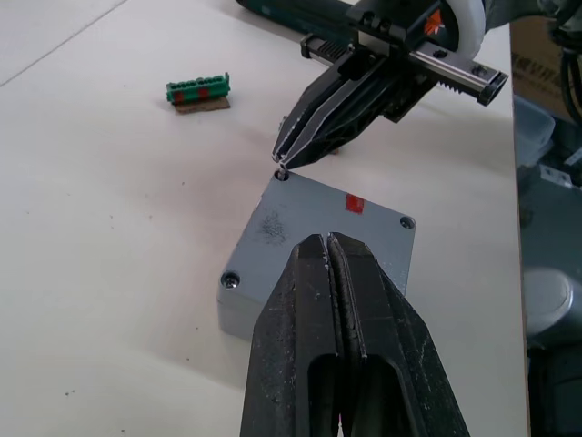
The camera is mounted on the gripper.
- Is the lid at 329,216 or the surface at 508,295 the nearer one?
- The lid at 329,216.
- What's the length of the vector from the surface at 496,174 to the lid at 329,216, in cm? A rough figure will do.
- 21 cm.
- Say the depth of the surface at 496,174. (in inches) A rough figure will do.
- 12 in.
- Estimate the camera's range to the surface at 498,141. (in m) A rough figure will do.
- 0.33 m.
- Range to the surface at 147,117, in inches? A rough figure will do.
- 10 in.
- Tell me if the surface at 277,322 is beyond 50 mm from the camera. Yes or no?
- Yes.
